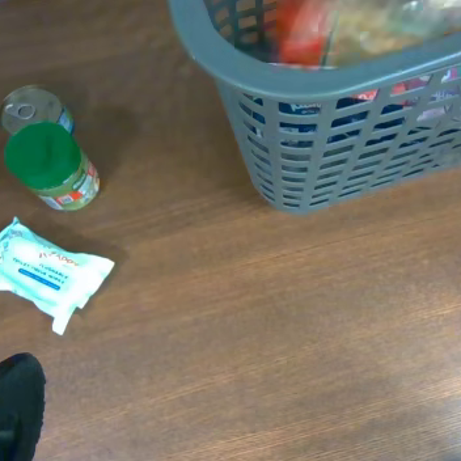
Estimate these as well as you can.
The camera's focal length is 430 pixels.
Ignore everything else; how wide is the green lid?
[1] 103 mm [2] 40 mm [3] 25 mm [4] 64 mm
4
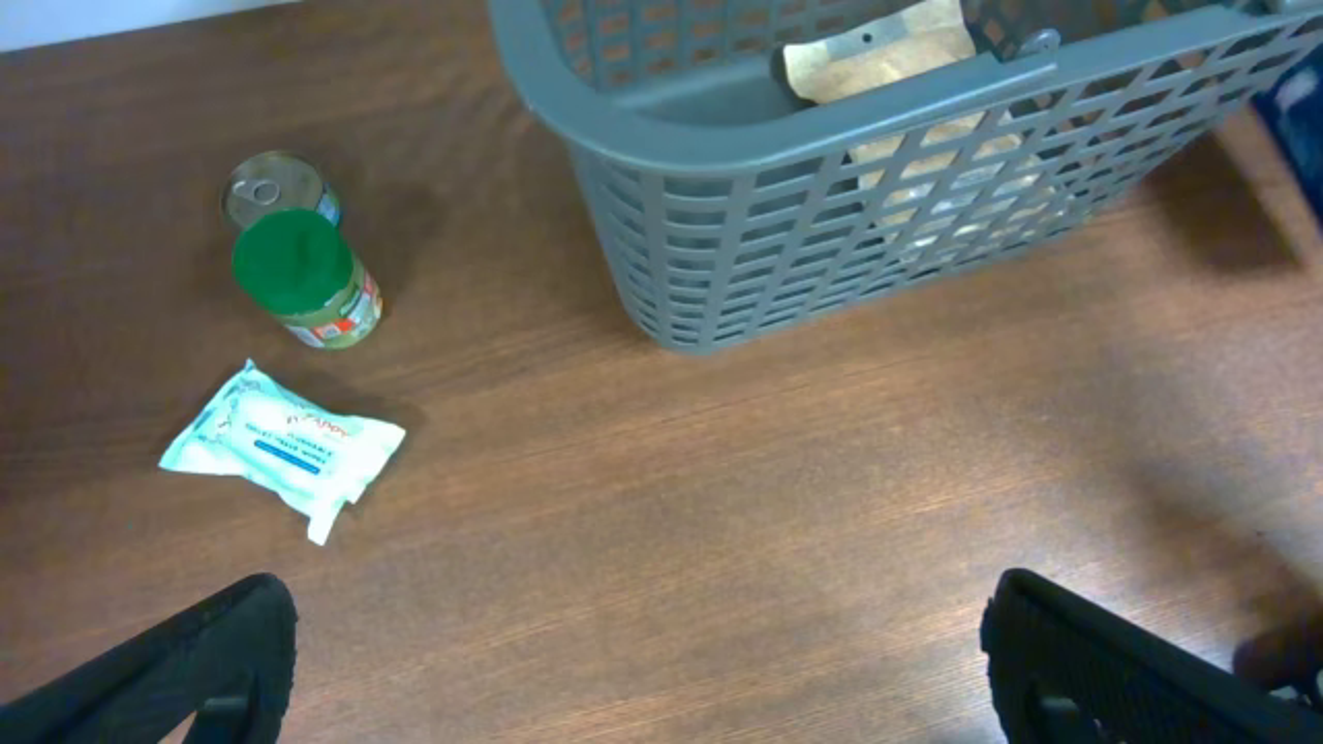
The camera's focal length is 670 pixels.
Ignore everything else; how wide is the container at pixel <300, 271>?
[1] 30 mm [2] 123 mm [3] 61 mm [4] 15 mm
3
